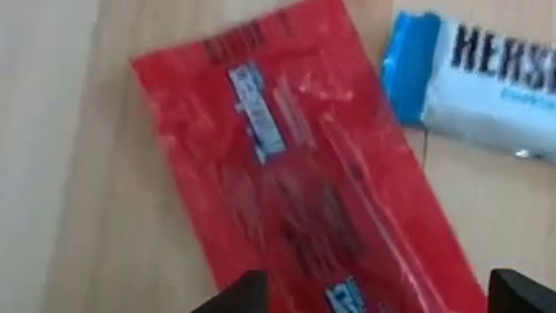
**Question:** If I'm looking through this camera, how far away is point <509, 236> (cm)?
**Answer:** Approximately 12.4 centimetres

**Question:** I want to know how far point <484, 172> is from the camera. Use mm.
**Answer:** Approximately 129 millimetres

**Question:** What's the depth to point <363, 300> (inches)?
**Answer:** Approximately 4.5 inches

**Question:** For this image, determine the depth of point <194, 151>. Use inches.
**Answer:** Approximately 4.9 inches

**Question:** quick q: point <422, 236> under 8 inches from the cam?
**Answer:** Yes

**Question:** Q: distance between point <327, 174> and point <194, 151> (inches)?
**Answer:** Approximately 1.2 inches

